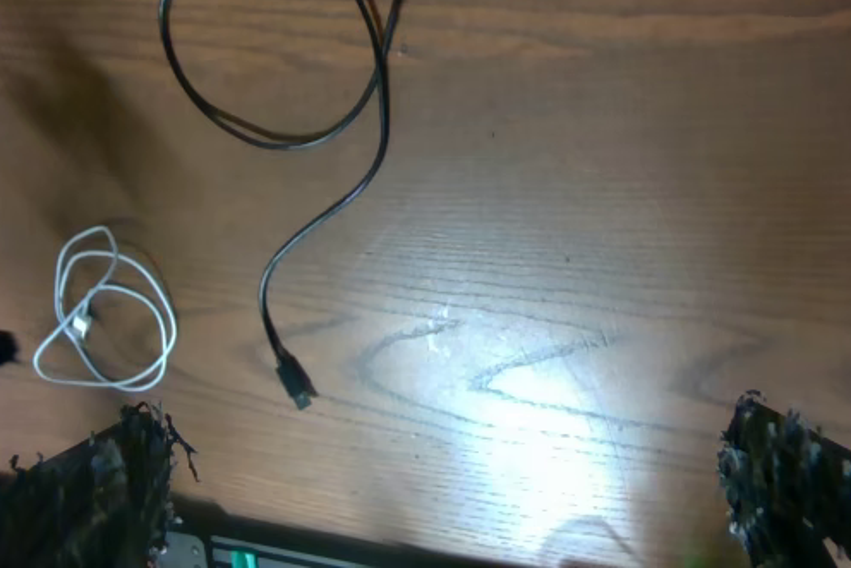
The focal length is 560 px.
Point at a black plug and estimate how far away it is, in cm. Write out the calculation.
Position in the image: (290, 371)
Endpoints: (278, 351), (309, 404)
Size in the image = sqrt((309 - 278)^2 + (404 - 351)^2) = 61 px
True size: about 4.9 cm
Distance from the camera = focal length * true size / size in the image = 560 * 4.9 / 61 = 45.0 cm
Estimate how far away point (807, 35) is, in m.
0.306
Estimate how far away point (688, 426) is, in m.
0.373
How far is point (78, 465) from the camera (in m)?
0.074
